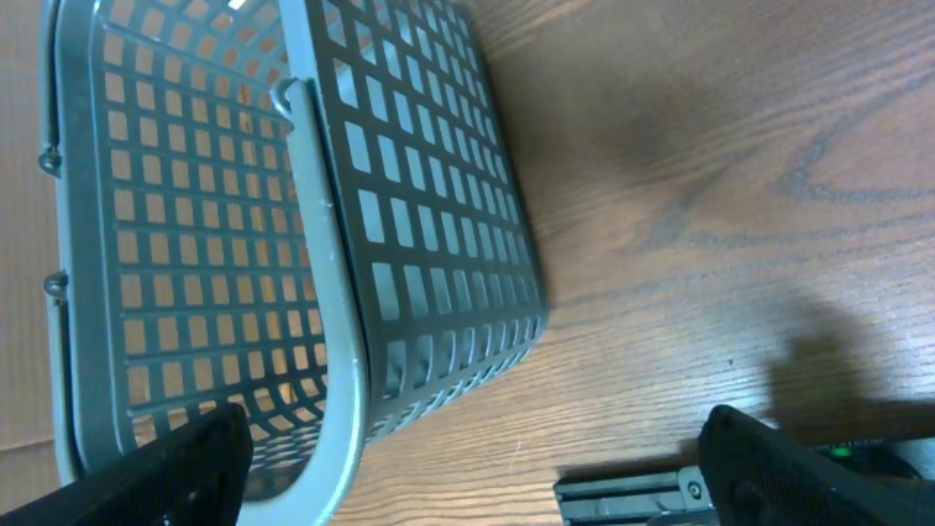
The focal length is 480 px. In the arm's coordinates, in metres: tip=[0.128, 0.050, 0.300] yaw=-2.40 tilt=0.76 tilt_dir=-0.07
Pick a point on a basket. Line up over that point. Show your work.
Basket: pixel (300, 278)
Where the gripper would land: (696, 334)
Offset right in the picture ~ -0.355 m
Offset up in the picture ~ 0.043 m
Picture right, in the arm's axes = (cos(yaw), sin(yaw)) = (cos(-2.40), sin(-2.40)) = (-0.737, -0.675)
Picture up, in the arm's axes = (-sin(yaw), cos(yaw)) = (0.675, -0.737)
Move = offset right * picture right + offset up * picture up = -0.355 * (-0.737, -0.675) + 0.043 * (0.675, -0.737) = (0.291, 0.208) m
Goal = tip + move = (0.128, 0.050) + (0.291, 0.208) = (0.419, 0.258) m
Length of the move = sqrt(0.291**2 + 0.208**2) = 0.358 m
Lined up to begin with (within 0.02 m)? 0.358 >= 0.02, so no
